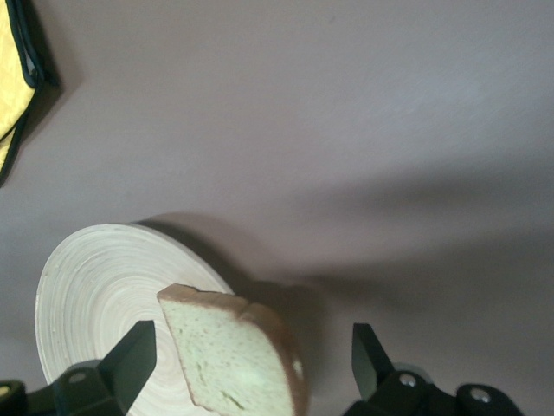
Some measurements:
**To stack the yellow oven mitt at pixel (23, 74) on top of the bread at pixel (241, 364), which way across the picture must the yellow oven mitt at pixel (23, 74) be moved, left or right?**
Right

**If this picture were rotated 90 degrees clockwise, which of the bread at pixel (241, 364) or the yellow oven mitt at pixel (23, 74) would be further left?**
The bread

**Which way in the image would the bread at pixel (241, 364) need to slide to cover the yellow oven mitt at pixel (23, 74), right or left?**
Left

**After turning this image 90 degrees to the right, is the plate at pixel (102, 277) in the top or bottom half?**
Top

